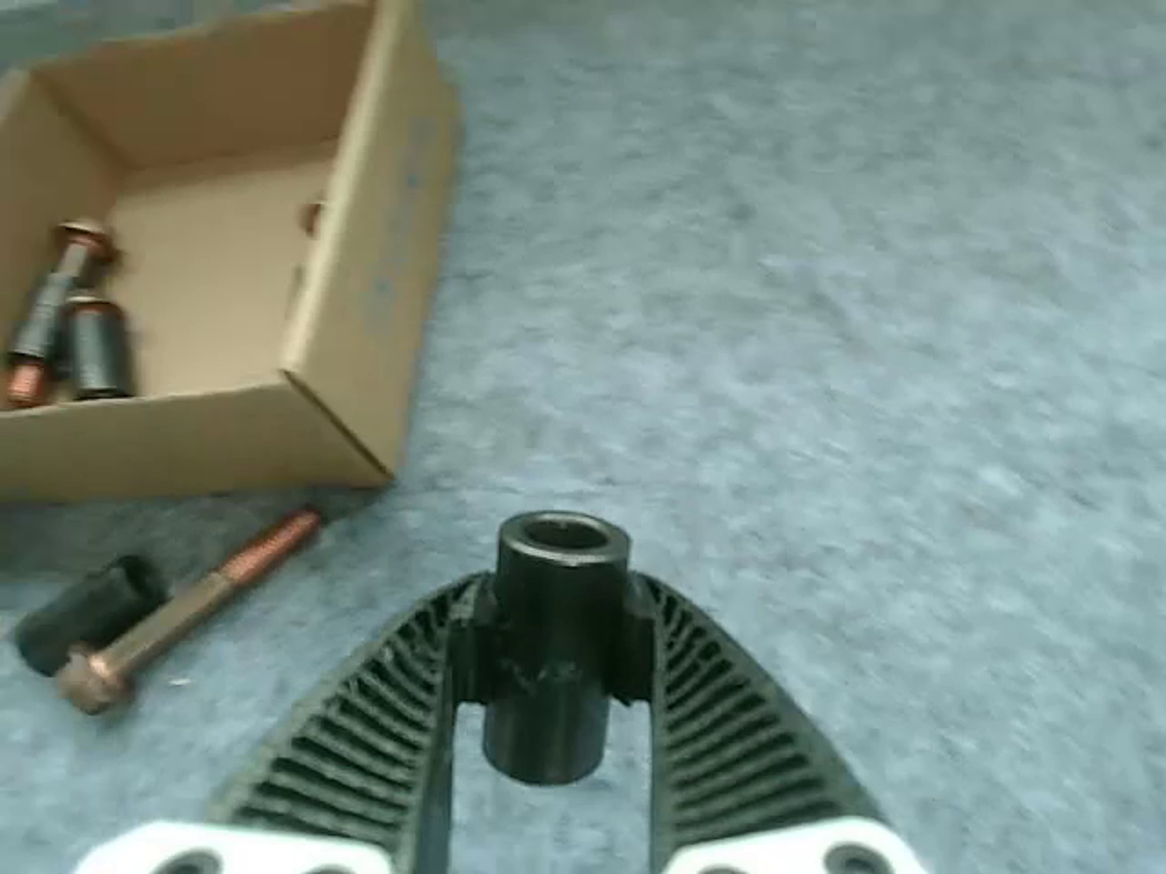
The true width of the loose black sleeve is 1.9 cm.
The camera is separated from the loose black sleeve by 21.6 cm.
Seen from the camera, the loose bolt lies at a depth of 21.6 cm.
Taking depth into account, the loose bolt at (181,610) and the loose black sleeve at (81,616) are 2.7 cm apart.
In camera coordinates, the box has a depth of 23.8 cm.
